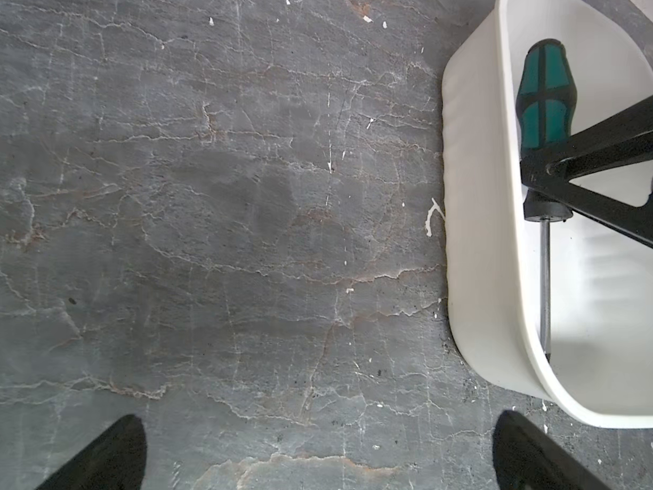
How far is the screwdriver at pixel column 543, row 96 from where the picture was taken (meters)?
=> 0.207m.
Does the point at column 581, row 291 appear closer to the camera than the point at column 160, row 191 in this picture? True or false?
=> False.
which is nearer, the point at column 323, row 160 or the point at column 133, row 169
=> The point at column 133, row 169.
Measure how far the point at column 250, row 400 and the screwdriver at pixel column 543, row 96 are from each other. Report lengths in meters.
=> 0.222m.
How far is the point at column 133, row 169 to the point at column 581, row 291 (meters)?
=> 0.318m.
